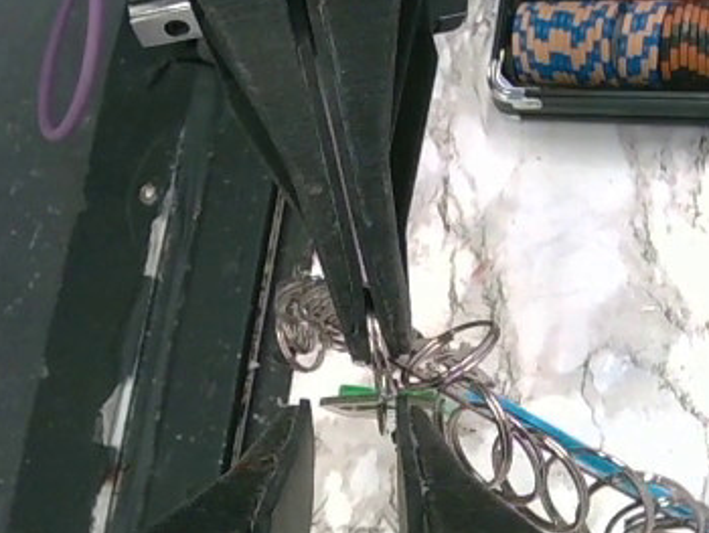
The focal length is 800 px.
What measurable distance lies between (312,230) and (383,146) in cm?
2.0

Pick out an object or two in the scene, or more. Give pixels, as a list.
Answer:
- green key [357, 406]

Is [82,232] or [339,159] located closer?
[339,159]

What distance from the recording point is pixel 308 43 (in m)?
0.140

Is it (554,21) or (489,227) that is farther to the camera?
(489,227)

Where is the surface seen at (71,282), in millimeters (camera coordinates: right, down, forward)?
(-165, 10, 471)

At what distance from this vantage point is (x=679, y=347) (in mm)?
358

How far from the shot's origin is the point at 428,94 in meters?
0.188

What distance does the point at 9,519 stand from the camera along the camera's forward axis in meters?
0.437

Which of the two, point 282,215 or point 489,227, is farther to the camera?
point 282,215

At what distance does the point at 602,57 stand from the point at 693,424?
0.567 ft

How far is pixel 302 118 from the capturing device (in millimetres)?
142

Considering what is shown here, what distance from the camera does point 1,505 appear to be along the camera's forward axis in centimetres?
44.2

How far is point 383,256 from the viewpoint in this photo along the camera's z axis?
0.151 meters

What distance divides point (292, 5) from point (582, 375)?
0.276 meters

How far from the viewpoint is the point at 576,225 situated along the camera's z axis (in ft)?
1.281

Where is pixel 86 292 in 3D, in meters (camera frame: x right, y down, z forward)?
(-0.155, 0.016, 0.466)

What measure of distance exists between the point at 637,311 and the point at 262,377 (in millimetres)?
193
